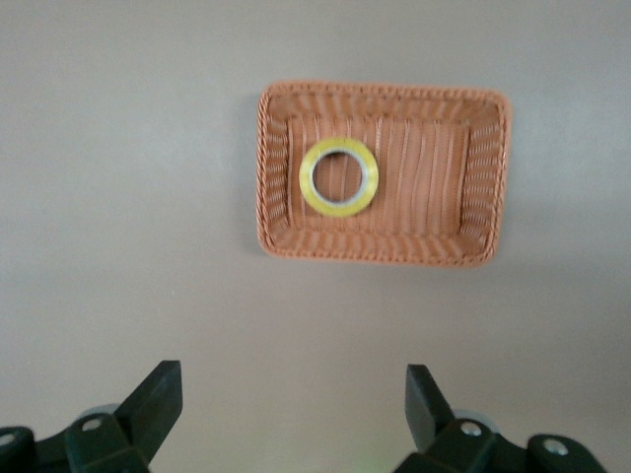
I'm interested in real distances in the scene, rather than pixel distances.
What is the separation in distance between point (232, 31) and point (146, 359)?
554 millimetres

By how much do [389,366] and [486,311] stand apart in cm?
18.3

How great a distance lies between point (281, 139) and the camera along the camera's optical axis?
571mm

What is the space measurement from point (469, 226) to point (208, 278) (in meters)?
0.424

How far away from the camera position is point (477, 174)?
0.560m

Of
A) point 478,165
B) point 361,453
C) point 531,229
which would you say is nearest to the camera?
point 478,165

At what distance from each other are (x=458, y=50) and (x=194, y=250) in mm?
510

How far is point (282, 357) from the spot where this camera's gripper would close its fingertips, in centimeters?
50.8

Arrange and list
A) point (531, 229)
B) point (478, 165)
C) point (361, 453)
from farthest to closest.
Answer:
point (361, 453) → point (531, 229) → point (478, 165)

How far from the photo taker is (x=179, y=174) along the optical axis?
60.5 cm

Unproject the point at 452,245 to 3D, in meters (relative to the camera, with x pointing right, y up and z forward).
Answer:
(0.203, -0.008, 0.582)

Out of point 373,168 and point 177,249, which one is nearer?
point 373,168

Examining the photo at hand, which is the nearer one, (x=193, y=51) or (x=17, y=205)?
(x=193, y=51)

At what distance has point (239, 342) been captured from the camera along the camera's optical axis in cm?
64.9

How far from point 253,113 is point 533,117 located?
1.391 feet

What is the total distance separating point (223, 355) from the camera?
654mm

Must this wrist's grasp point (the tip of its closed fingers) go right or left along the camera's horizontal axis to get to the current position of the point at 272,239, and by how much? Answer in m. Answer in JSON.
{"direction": "left", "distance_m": 0.057}

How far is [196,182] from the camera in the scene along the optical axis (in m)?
0.606

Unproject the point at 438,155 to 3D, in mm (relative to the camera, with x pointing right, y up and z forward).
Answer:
(182, 131, 582)

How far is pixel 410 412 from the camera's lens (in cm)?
14.5

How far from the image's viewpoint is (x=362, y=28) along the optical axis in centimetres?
55.8

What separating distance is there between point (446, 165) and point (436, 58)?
0.157 meters

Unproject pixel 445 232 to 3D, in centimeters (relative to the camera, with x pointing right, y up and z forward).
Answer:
(20.0, 1.4, 60.3)

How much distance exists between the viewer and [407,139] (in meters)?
0.579

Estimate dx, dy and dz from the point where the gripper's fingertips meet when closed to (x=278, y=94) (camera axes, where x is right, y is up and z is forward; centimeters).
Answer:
(-4.4, 26.3, 35.6)

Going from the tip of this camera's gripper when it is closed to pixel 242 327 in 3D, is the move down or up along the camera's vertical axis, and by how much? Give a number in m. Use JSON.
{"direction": "down", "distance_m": 0.084}

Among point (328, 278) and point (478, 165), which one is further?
point (328, 278)
